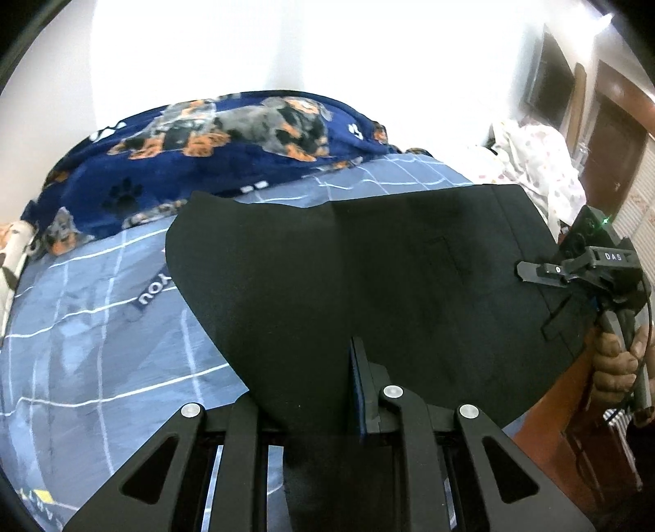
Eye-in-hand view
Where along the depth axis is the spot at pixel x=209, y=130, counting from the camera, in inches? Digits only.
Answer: 13.3
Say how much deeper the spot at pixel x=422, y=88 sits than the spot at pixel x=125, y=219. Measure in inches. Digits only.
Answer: 11.4
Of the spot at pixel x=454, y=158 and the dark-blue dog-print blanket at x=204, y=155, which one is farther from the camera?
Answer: spot at pixel x=454, y=158
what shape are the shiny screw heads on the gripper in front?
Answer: small and round
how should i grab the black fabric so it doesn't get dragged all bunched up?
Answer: pinch it by an edge, lift it gently and keep it spread out as you move it.
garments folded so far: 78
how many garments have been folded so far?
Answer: 78 garments have been folded so far.
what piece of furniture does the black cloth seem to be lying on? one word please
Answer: bed
